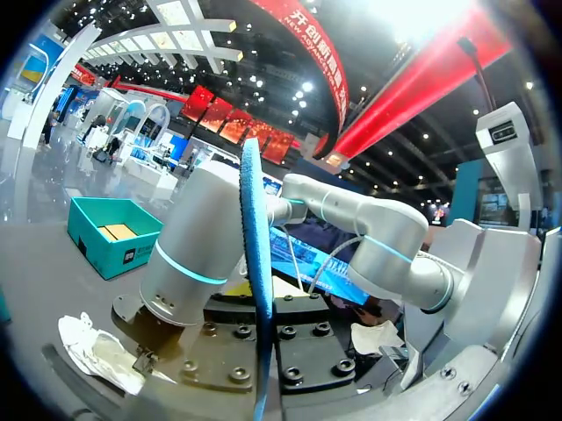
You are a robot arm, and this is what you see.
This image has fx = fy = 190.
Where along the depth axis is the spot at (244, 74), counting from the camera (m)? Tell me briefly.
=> 4.8 m.
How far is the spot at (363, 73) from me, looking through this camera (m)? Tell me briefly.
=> About 3.2 m.
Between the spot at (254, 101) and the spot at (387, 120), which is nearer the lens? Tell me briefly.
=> The spot at (387, 120), by the look of it.
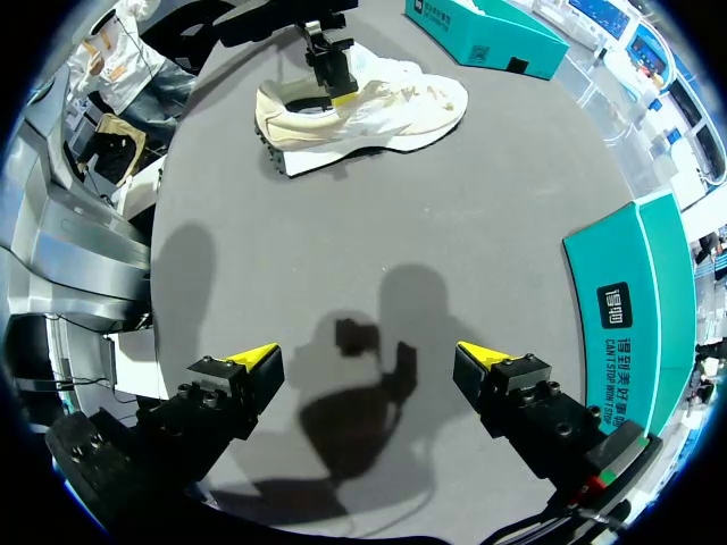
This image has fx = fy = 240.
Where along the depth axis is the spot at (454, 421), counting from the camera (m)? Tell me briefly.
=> 0.2 m.
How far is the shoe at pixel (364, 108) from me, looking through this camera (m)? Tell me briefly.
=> About 0.2 m.
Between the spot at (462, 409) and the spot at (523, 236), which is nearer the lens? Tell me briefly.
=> The spot at (462, 409), by the look of it.
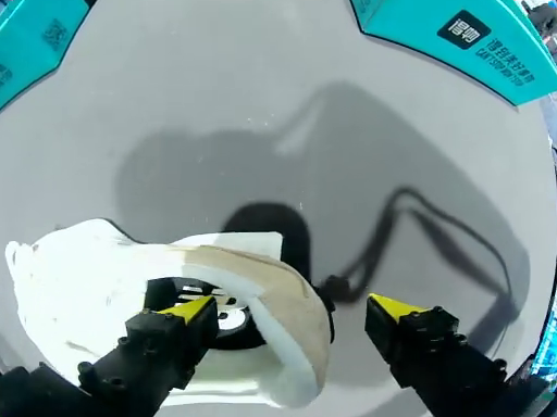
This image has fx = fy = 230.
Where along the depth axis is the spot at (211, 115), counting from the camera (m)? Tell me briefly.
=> 0.2 m.
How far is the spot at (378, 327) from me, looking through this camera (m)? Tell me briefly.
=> About 0.1 m.
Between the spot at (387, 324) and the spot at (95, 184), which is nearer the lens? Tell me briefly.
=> The spot at (387, 324), by the look of it.
